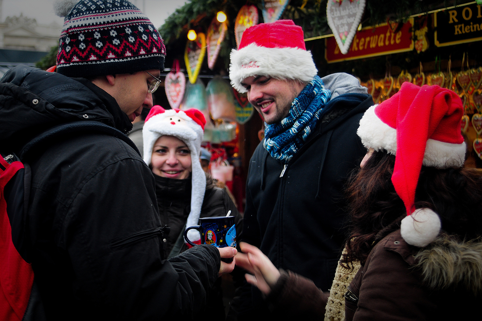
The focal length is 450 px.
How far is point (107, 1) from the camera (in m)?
1.08
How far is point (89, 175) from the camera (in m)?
0.93
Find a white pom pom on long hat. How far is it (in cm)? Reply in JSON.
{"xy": [420, 227], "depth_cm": 90.6}
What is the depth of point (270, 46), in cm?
161.9
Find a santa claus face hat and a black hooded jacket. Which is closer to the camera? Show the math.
Santa claus face hat: pixel (416, 146), depth ≈ 94.7 cm
Black hooded jacket: pixel (304, 199), depth ≈ 144.9 cm
Comparison: 94.7 < 144.9
Closer to the camera: santa claus face hat
